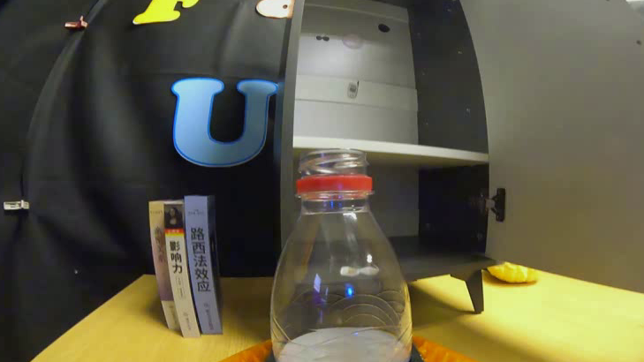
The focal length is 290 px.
the point at (x=169, y=219) distance to camera: 36.7 cm
the open cabinet located at (x=388, y=106) distance to camera: 68.4 cm
the point at (x=387, y=348) distance to camera: 8.6 cm
the point at (x=399, y=49) distance to camera: 71.2 cm
